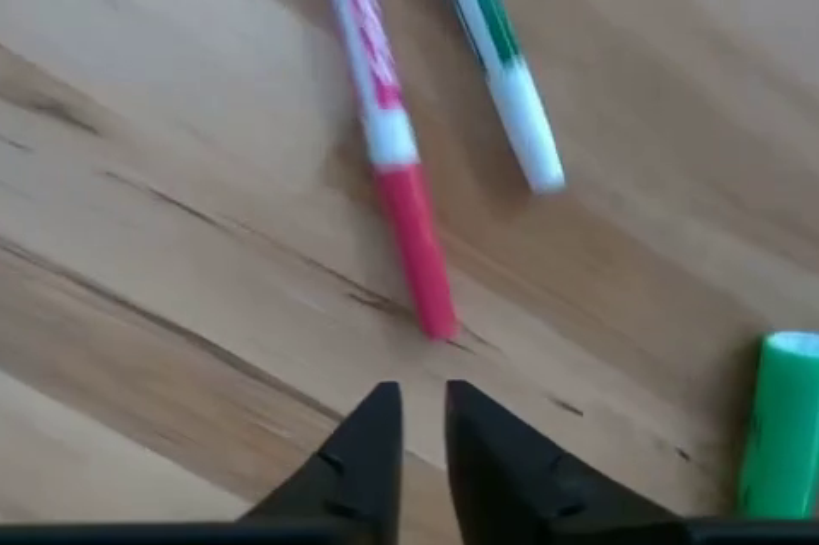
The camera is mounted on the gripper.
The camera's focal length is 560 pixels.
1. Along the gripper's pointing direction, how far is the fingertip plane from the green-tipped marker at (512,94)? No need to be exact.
4 cm.
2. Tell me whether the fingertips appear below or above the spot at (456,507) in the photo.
Above.
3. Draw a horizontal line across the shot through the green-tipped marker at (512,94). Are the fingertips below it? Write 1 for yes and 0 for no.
1.
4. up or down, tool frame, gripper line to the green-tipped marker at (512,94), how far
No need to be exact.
Up 6 cm.
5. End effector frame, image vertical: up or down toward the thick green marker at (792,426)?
Down.
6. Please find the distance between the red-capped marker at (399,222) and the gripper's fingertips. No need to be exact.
5 cm.
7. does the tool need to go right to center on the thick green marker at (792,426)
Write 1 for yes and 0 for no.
1
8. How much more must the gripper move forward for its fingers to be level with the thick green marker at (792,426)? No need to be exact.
3 cm.
